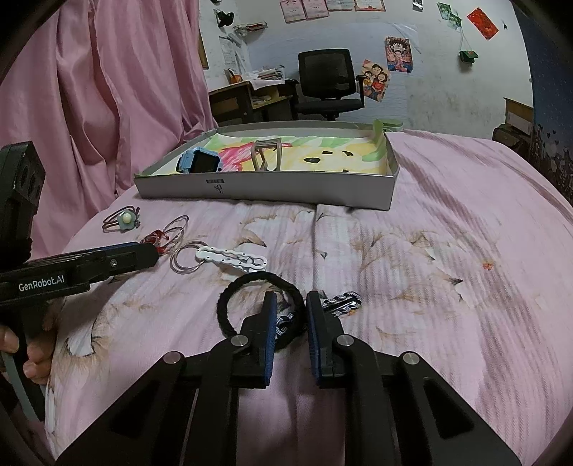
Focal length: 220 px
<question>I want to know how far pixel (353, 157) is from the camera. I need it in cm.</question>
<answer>29.1cm from the camera.</answer>
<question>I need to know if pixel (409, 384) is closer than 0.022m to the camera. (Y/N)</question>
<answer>N</answer>
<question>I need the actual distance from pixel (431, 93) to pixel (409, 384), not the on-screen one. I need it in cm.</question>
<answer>About 233.9cm, straight-line.</answer>
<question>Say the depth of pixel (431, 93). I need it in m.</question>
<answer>1.373m, roughly.</answer>
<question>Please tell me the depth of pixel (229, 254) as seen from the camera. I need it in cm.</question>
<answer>The camera is 16.1cm from pixel (229, 254).</answer>
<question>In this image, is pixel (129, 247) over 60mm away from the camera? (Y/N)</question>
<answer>Y</answer>
